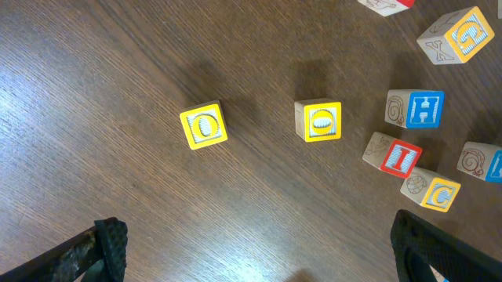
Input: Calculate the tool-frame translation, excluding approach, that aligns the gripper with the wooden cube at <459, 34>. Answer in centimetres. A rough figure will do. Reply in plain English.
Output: To center the wooden cube at <459, 34> on the tool axis, the gripper moves 16 cm right and 6 cm up.
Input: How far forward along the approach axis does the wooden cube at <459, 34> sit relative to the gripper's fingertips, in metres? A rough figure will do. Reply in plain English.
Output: The remaining forward travel before the fingers are even with the wooden cube at <459, 34> is 0.14 m.
